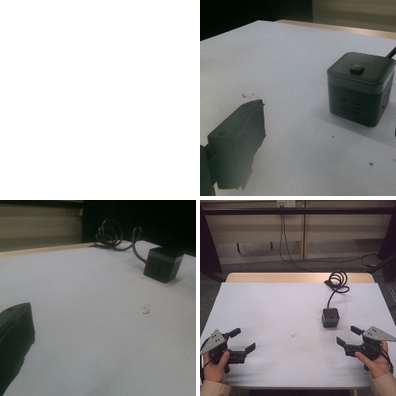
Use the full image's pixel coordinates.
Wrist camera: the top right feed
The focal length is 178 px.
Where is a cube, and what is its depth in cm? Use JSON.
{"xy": [361, 87], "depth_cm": 16.9}
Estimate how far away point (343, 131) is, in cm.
19.4
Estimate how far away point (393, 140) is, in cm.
17.7
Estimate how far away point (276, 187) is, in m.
0.152
